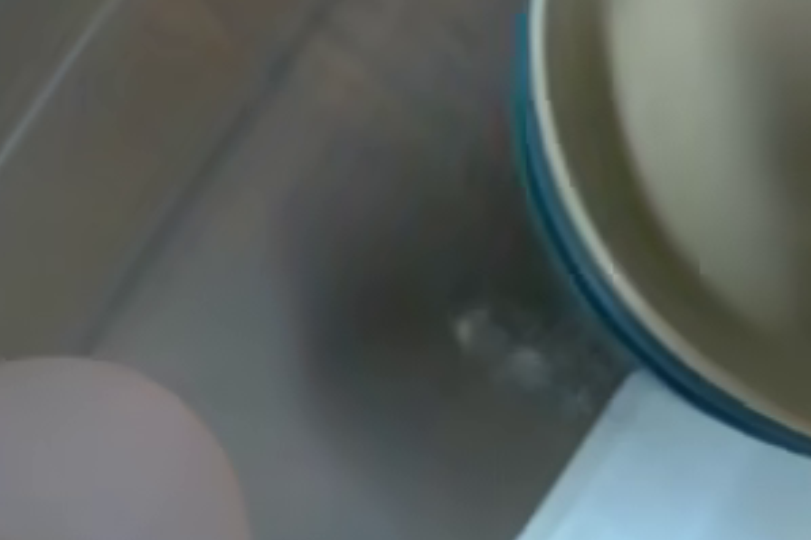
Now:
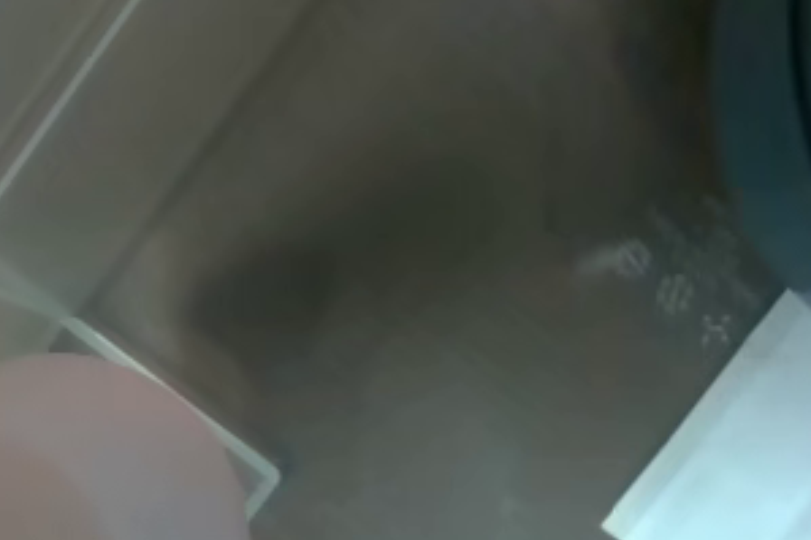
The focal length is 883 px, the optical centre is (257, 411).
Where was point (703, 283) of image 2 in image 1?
[558, 361]
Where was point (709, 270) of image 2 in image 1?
[564, 349]
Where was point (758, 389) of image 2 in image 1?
[621, 451]
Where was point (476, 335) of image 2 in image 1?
[364, 413]
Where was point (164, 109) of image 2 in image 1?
[102, 243]
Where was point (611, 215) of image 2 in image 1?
[474, 307]
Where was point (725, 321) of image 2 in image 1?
[583, 392]
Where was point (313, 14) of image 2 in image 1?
[217, 164]
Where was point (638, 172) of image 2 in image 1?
[494, 271]
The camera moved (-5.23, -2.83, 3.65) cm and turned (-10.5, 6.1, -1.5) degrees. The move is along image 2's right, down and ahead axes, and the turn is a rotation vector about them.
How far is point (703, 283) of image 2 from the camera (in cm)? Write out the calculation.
In image 1: (558, 361)
Lens distortion: small
Without the rotation = (558, 361) rotated by (10.5, -6.1, 1.5) degrees = (466, 206)
Shift in x = 466 - 703 = -237 px
Pixels from centre = 466 - 257 = 209 px
Depth = (focal length * move right - pixels from centre * move ahead) / shift = (883 * (-5.23) - 209 * 3.65) / (-237) = (-4618.09 - 762.85) / (-237) = -5380.94 / (-237) = 22.7 cm
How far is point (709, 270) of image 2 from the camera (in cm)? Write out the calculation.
In image 1: (564, 349)
Lens distortion: small
Without the rotation = (564, 349) rotated by (10.5, -6.1, 1.5) degrees = (473, 194)
Shift in x = 473 - 709 = -236 px
Pixels from centre = 473 - 257 = 216 px
Depth = (focal length * move right - pixels from centre * move ahead) / shift = (883 * (-5.23) - 216 * 3.65) / (-236) = (-4618.09 - 788.4) / (-236) = -5406.49 / (-236) = 22.9 cm
